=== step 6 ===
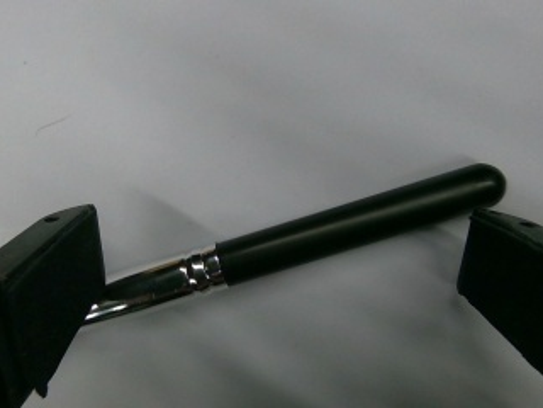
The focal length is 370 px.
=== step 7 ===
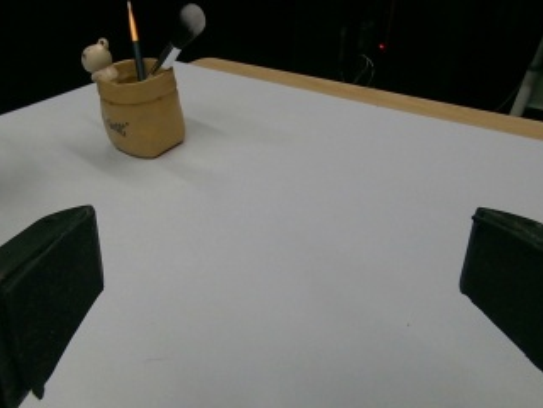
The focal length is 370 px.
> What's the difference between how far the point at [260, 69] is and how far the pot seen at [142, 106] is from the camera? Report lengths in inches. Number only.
12
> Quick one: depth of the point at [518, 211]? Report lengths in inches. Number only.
11
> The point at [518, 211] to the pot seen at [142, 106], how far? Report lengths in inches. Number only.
12
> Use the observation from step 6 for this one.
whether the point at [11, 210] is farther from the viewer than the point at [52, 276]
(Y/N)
Y
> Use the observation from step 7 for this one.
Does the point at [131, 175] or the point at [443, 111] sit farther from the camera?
point at [443, 111]
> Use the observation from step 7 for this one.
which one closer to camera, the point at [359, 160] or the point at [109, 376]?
point at [109, 376]
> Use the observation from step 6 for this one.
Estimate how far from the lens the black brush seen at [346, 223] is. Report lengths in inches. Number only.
4
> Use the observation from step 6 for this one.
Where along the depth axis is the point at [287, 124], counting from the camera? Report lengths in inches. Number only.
4
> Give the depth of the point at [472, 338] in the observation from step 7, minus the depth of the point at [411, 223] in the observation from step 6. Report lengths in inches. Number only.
4
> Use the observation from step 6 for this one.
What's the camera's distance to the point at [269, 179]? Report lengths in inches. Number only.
4
